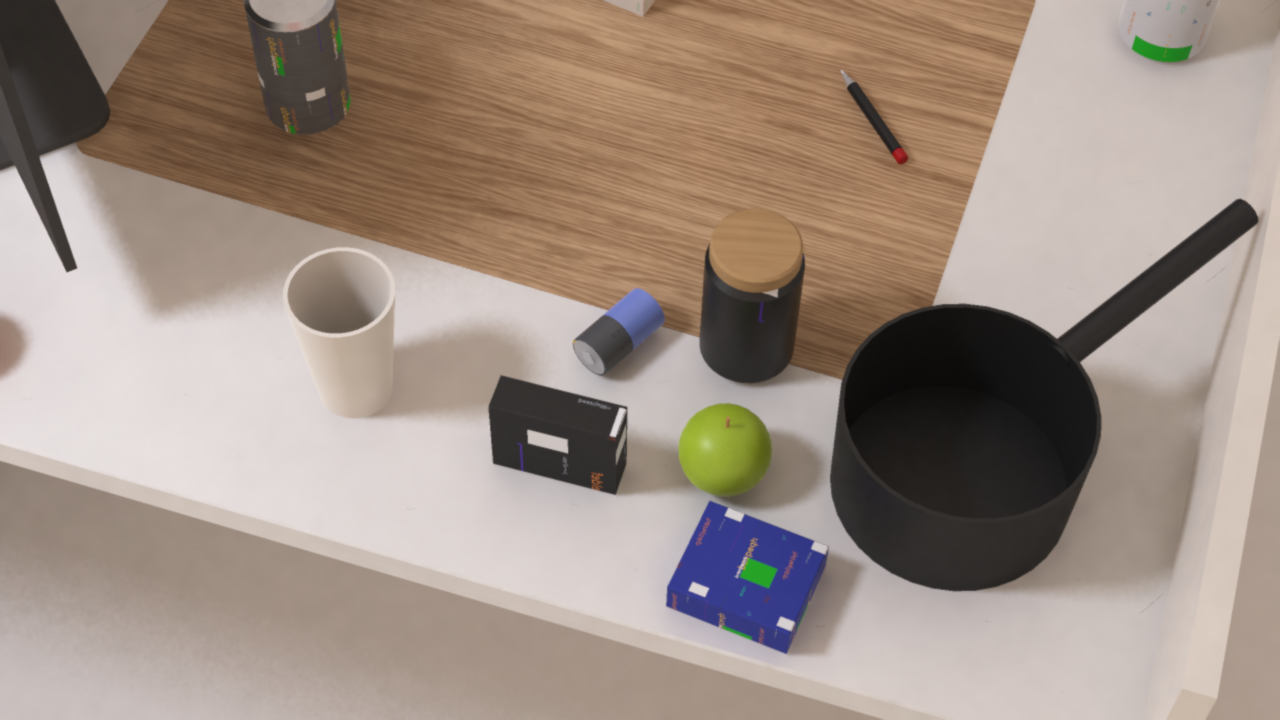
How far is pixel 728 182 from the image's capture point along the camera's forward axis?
1573mm

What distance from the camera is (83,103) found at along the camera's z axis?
1.595 metres

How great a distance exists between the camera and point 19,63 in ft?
5.307

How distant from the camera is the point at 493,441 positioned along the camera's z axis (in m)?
1.404

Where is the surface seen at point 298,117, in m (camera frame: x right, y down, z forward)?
(-0.258, -0.184, 1.571)

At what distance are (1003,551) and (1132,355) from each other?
0.231m

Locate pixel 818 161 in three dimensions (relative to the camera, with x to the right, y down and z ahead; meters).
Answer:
(0.136, -0.152, 1.587)

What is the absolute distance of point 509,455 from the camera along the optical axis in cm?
141.3

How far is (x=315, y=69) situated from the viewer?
1534 millimetres

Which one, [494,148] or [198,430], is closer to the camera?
[198,430]

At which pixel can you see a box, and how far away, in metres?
(558, 434), 1.372 metres

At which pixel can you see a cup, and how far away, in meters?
(339, 307), 1.430 meters

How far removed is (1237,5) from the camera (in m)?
1.688

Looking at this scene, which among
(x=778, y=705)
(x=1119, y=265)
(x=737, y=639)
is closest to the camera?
(x=737, y=639)

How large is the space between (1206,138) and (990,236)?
0.202m

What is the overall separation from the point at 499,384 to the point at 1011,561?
0.356 metres

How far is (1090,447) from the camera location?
1352 mm

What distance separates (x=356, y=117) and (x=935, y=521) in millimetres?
580

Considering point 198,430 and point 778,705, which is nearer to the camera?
point 198,430
